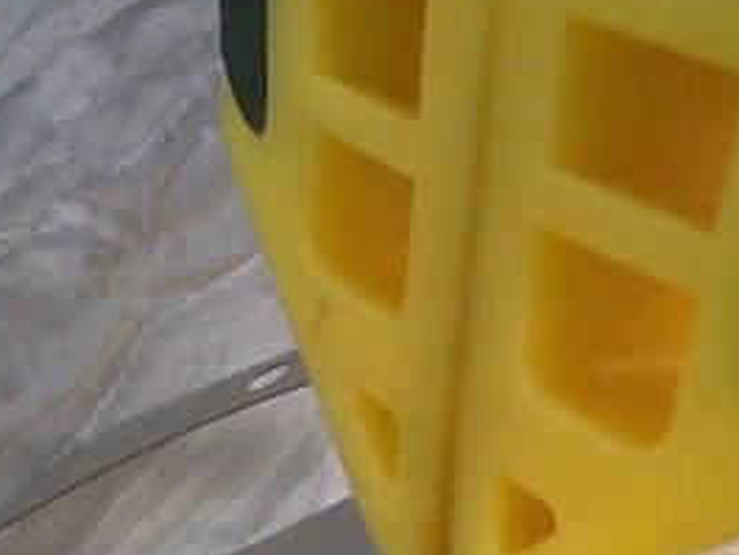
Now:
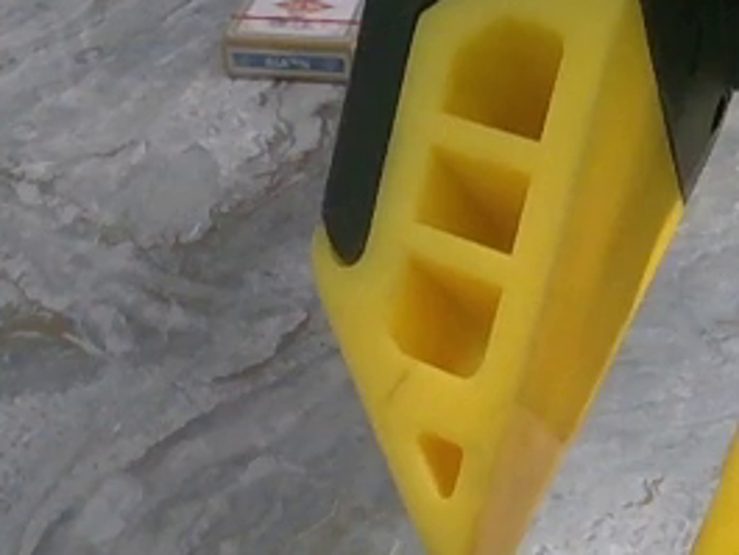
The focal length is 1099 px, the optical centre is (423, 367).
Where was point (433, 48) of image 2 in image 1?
moved
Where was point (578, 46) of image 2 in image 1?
moved
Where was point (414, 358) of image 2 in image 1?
moved
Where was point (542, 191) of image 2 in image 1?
moved
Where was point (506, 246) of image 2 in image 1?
moved
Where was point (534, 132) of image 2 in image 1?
moved
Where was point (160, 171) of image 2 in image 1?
out of view
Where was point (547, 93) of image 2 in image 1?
moved
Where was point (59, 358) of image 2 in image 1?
out of view
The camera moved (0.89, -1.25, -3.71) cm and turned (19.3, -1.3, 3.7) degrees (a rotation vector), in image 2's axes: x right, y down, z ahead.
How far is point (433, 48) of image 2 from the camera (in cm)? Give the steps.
Match in image 1: it moved, so can't triangulate
Depth ≈ 10.4 cm
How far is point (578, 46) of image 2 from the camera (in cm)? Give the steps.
Match in image 1: it moved, so can't triangulate
Depth ≈ 9.9 cm
